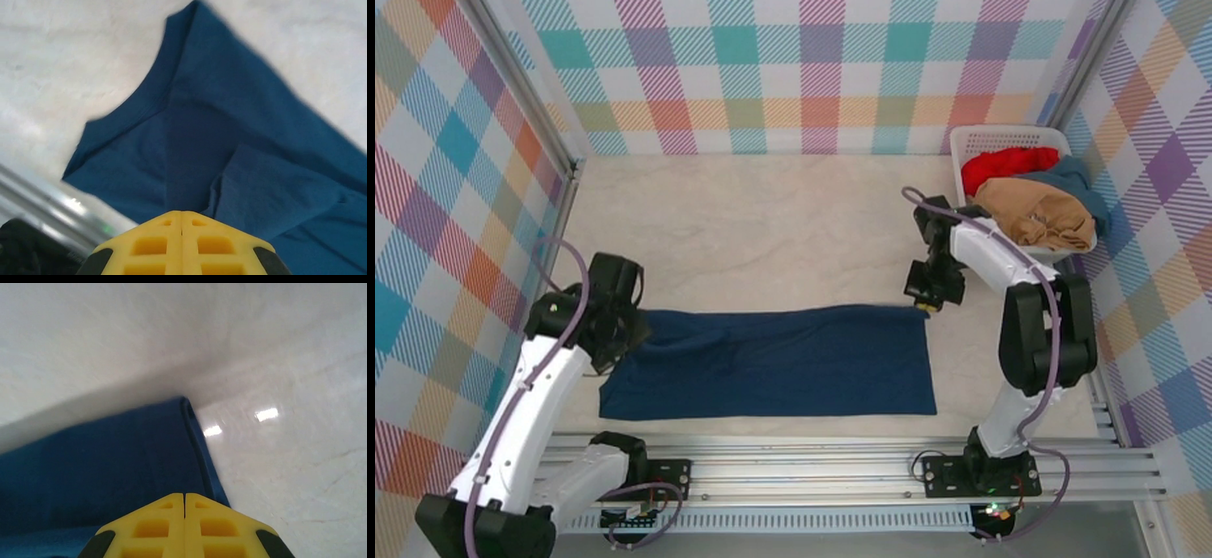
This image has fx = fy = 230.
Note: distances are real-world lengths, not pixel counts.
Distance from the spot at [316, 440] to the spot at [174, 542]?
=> 12.7 centimetres.
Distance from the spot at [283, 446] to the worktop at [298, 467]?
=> 2.3 centimetres.
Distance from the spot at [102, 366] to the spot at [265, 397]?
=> 9.5 centimetres.
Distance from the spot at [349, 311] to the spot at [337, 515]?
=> 15.2 centimetres.
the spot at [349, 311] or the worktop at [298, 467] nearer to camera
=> The spot at [349, 311].
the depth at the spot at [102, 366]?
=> 12.5 centimetres.
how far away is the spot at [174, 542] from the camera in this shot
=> 5.8 centimetres.
